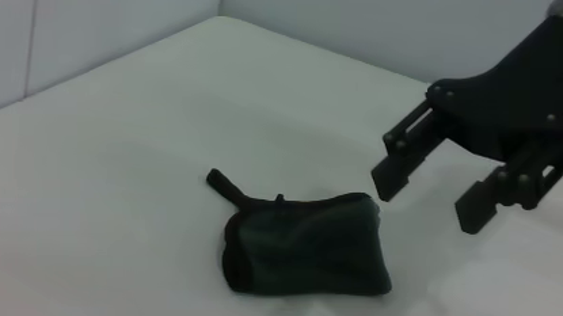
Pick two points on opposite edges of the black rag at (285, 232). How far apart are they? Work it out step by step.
Actual size ~ 10.1 cm
Edge pixels: (224, 232), (377, 232)
Size in pixels = 377 - 224 = 153 px
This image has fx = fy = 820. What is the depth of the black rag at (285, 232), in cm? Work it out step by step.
Distance from the camera = focal length * actual size / size in pixels = 820 * 10.1 / 153 = 54.1 cm
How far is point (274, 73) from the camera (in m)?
0.860
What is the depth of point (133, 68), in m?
0.783
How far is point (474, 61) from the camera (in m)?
0.917
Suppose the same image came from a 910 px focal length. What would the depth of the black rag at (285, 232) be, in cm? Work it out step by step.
Distance from the camera = focal length * actual size / size in pixels = 910 * 10.1 / 153 = 60.1 cm
